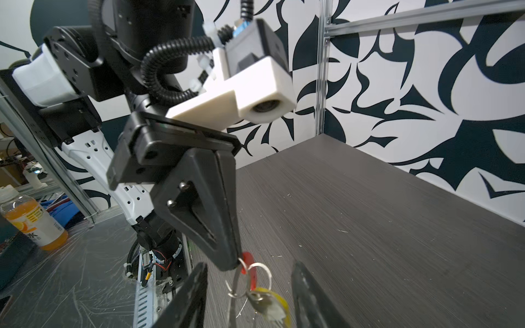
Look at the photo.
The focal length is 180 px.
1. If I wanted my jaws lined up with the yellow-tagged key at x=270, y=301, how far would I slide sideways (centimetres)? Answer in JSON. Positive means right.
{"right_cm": 1.3}
